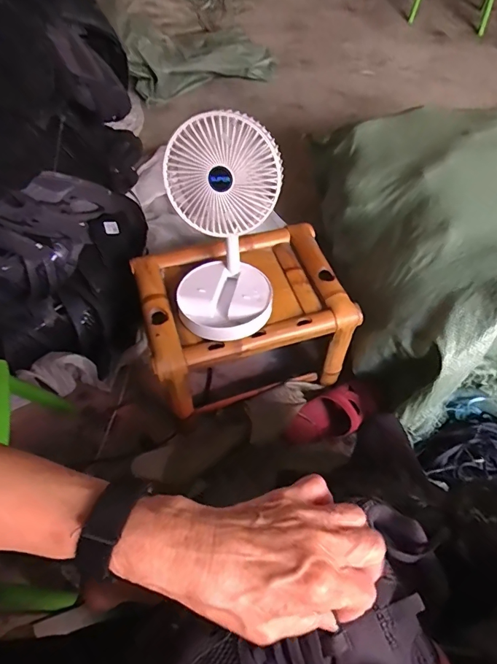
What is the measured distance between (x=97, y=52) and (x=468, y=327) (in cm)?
95.4

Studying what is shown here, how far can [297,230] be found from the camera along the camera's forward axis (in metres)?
0.861

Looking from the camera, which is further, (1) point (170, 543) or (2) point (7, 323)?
(2) point (7, 323)

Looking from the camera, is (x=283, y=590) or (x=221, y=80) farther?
(x=221, y=80)

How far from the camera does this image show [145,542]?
23.6 centimetres

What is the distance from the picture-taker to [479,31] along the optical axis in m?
2.222

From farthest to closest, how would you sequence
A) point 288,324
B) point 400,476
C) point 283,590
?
1. point 288,324
2. point 400,476
3. point 283,590

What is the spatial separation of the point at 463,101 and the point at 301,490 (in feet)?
7.034

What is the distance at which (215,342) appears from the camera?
695 millimetres

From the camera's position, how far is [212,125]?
0.555 metres

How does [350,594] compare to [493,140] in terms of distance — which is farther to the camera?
[493,140]

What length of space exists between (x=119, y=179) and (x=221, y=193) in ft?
2.073

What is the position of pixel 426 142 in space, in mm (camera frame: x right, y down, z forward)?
(378, -401, 896)

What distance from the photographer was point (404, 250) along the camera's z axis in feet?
2.545

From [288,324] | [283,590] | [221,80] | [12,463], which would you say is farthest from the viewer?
[221,80]

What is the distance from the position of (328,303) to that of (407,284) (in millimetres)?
137

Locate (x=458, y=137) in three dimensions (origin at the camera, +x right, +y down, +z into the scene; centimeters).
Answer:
(43.4, -40.1, 87.2)

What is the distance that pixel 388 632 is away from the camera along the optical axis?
0.939ft

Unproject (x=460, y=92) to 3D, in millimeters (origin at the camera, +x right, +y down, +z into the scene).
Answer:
(958, -1083, 1913)

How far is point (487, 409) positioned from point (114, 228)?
2.906 ft

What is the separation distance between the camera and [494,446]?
71.9 cm

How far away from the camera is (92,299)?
0.877 meters

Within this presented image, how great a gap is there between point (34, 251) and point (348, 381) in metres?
0.649
